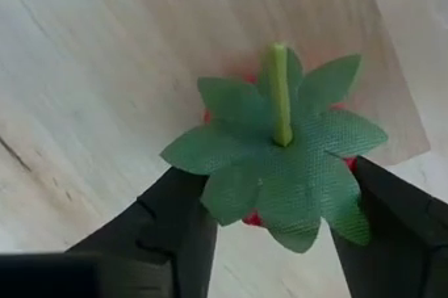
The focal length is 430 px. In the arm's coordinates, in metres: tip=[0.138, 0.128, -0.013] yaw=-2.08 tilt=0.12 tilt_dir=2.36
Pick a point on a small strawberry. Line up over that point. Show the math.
Small strawberry: at (275, 143)
Where the gripper would land: (279, 167)
Offset right in the picture: about -0.003 m
Offset up in the picture: about 0.019 m
Picture right, in the arm's axes = (cos(yaw), sin(yaw)) = (cos(-2.08), sin(-2.08)) = (-0.487, -0.873)
Picture up, in the arm's axes = (-sin(yaw), cos(yaw)) = (0.873, -0.487)
Move = offset right * picture right + offset up * picture up = -0.003 * (-0.487, -0.873) + 0.019 * (0.873, -0.487) = (0.018, -0.007) m
New position = tip + move = (0.138, 0.128) + (0.018, -0.007) = (0.156, 0.121) m
Distance to move = sqrt(0.018^2 + (-0.007)^2) = 0.019 m
Already lined up (within 0.02 m)? 0.019 < 0.02, so yes
